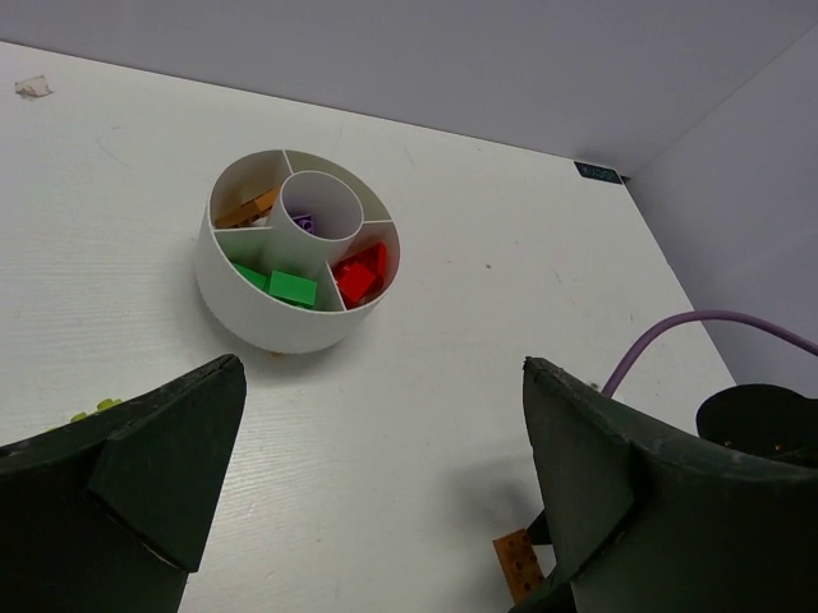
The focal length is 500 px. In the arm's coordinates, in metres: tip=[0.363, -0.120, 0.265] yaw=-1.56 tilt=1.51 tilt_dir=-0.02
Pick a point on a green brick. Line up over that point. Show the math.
Green brick: at (297, 290)
Where the gripper would land: (217, 528)
Gap right in the image: about 0.006 m
Gap up in the image: about 0.136 m
Image right, in the arm's axes = (cos(yaw), sin(yaw)) = (cos(-1.56), sin(-1.56)) = (0.011, -1.000)
Image up, in the arm's axes = (-sin(yaw), cos(yaw)) = (1.000, 0.011)
Move = gap right * image right + gap up * image up = 0.006 * (0.011, -1.000) + 0.136 * (1.000, 0.011) = (0.136, -0.005) m
New position = tip + move = (0.363, -0.120) + (0.136, -0.005) = (0.499, -0.125) m
Distance to move = sqrt(0.136^2 + (-0.005)^2) = 0.136 m
Lined up before moving (within 0.02 m)? 0.136 >= 0.02, so no
